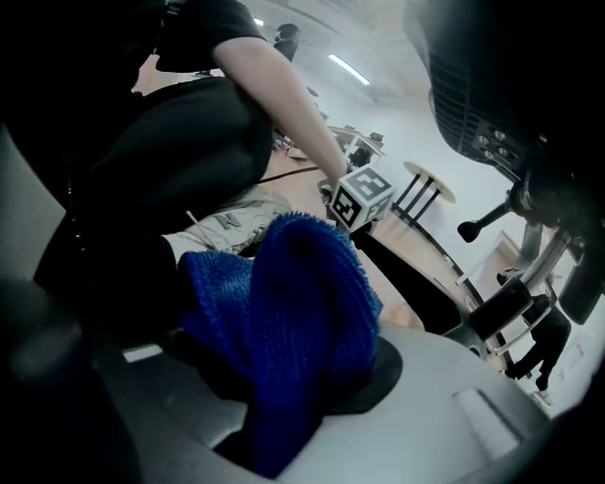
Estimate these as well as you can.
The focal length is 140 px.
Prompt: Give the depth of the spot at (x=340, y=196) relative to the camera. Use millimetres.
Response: 214 millimetres

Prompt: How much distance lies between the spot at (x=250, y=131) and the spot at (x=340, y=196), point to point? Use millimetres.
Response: 162 millimetres

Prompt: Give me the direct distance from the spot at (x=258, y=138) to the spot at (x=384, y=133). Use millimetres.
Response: 3661 millimetres

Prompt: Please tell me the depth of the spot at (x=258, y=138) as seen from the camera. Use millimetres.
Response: 181 millimetres

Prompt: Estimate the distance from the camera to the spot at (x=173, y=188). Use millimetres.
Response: 110 millimetres

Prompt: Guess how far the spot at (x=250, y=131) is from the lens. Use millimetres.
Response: 164 millimetres

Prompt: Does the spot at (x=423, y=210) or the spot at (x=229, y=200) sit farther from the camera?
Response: The spot at (x=423, y=210)

